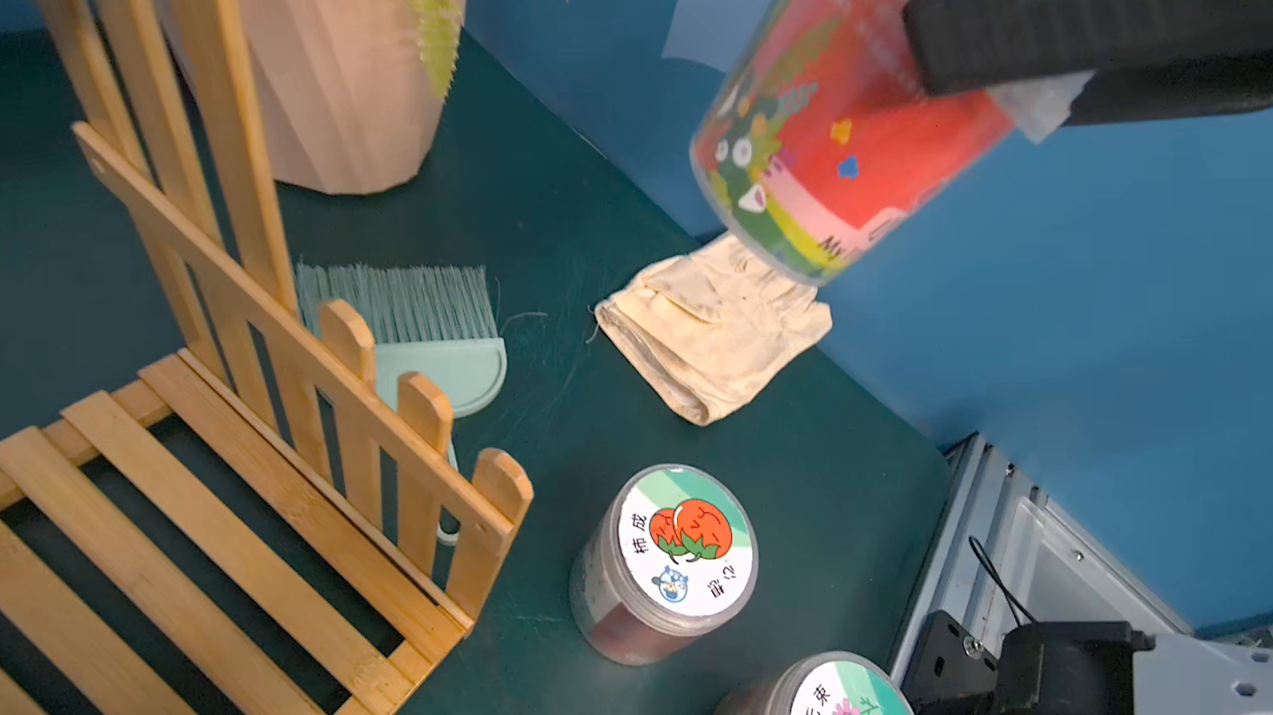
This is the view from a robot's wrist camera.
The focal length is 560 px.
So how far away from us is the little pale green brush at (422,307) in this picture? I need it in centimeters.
The depth is 37.9 cm.
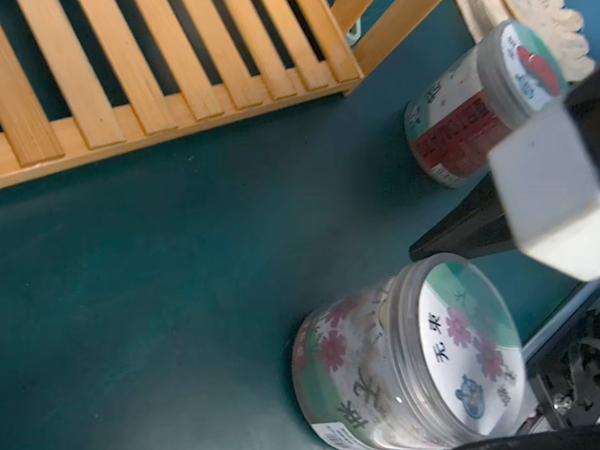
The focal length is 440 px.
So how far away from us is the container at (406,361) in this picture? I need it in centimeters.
The depth is 17.6 cm.
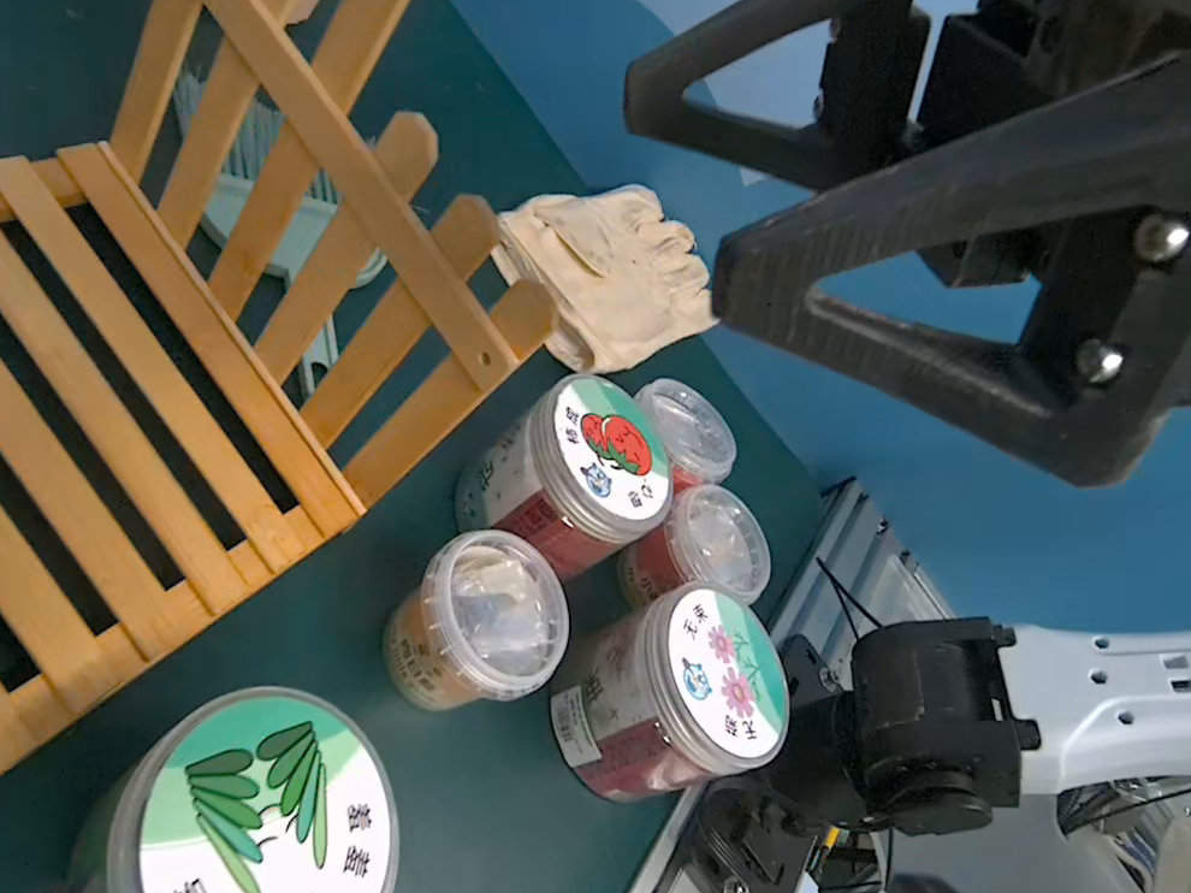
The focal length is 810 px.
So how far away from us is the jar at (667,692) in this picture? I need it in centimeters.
The depth is 36.0 cm.
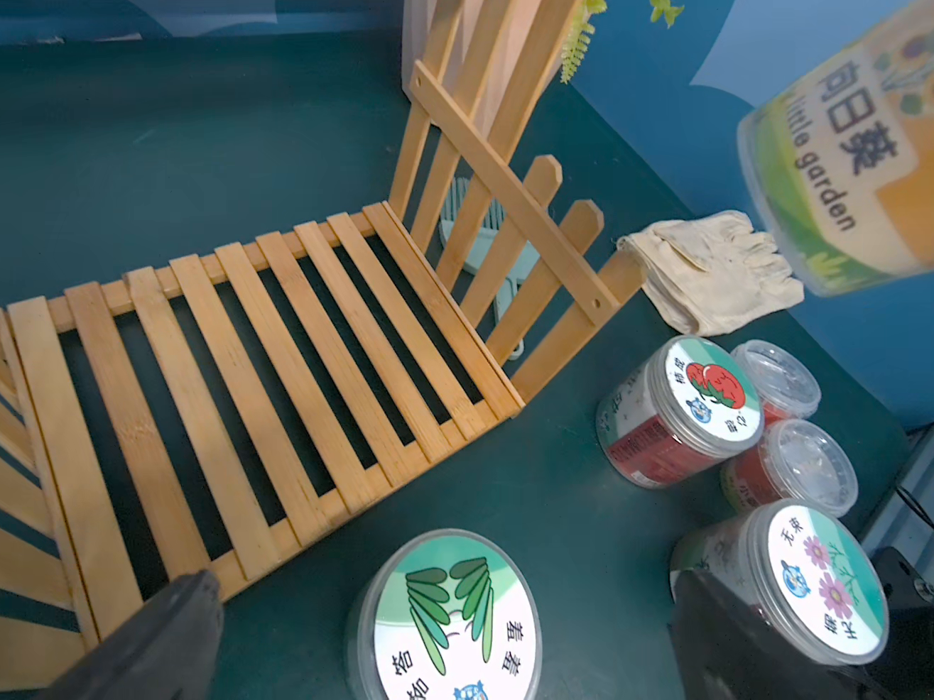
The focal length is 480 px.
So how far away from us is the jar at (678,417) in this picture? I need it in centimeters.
The depth is 31.4 cm.
